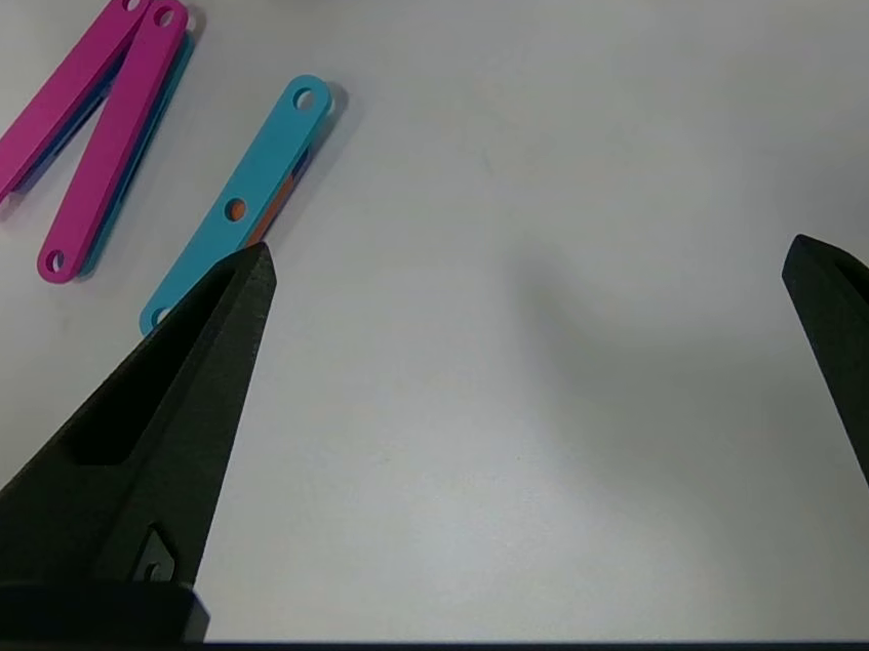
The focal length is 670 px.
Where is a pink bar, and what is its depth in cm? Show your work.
Location: (152, 52)
Opposite edges: (52, 282), (175, 0)
Span in the image = √((175 − 52)² + (282 − 0)²) = 308 px
Actual span ≈ 12.8 cm
Distance = focal length × actual span / span in the image = 670 × 12.8 / 308 = 27.8 cm
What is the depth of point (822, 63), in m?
0.223
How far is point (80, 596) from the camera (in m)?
0.061
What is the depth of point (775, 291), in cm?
21.3
